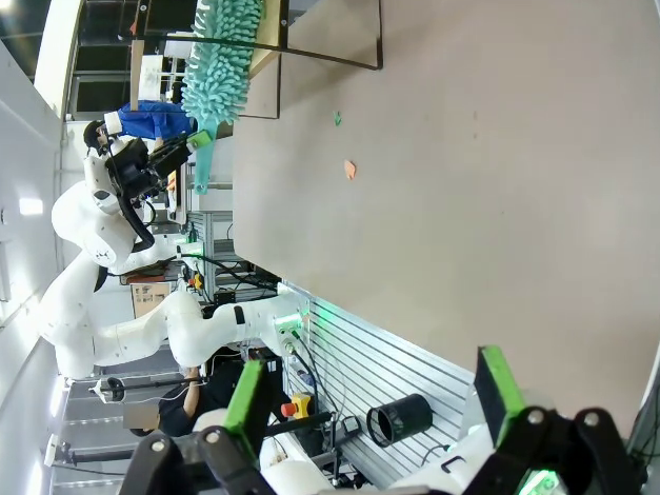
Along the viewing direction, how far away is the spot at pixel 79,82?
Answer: about 173.1 in
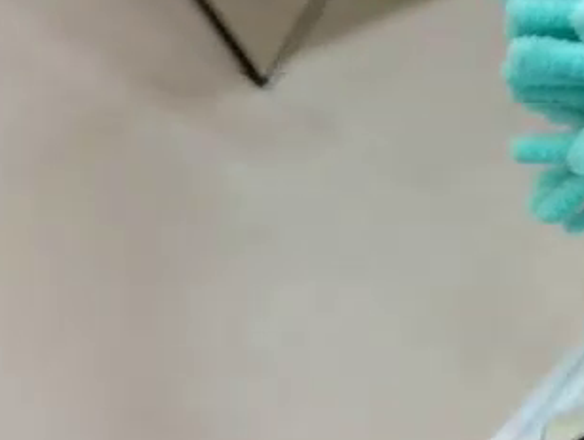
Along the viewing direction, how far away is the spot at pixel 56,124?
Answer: about 21.3 in
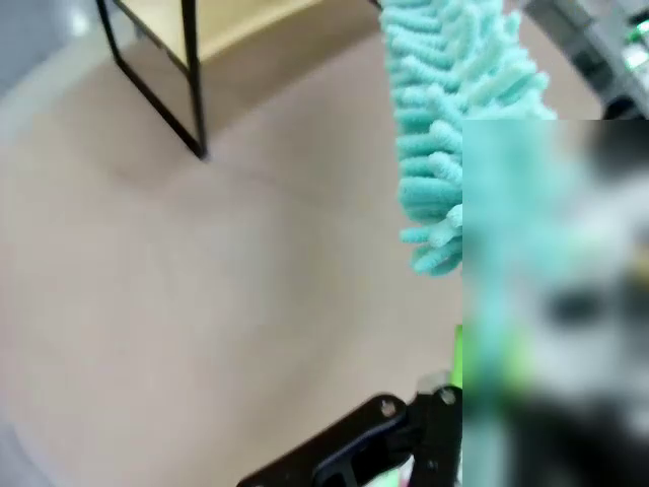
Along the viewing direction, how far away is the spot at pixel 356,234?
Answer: about 18.7 in
